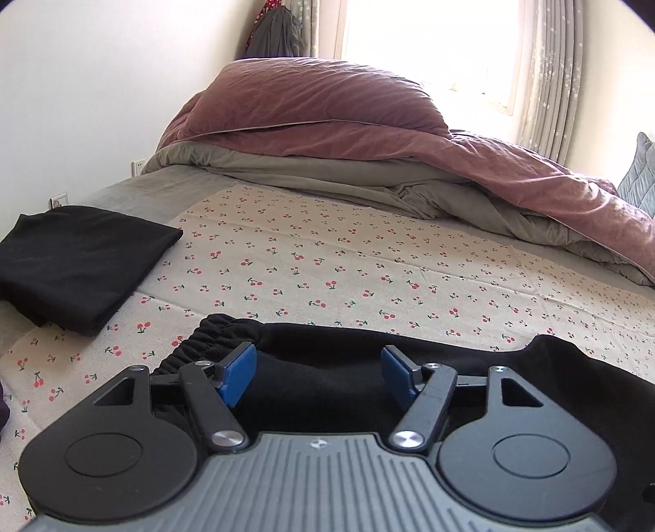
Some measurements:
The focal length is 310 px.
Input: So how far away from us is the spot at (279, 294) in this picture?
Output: The spot at (279, 294) is at a depth of 0.346 m.
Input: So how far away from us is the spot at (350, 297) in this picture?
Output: The spot at (350, 297) is at a depth of 0.358 m.
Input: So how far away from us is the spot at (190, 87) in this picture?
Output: The spot at (190, 87) is at a depth of 1.458 m.
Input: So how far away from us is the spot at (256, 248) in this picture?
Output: The spot at (256, 248) is at a depth of 0.417 m.
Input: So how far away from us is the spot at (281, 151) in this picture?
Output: The spot at (281, 151) is at a depth of 0.671 m.
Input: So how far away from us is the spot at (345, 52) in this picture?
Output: The spot at (345, 52) is at a depth of 1.979 m.
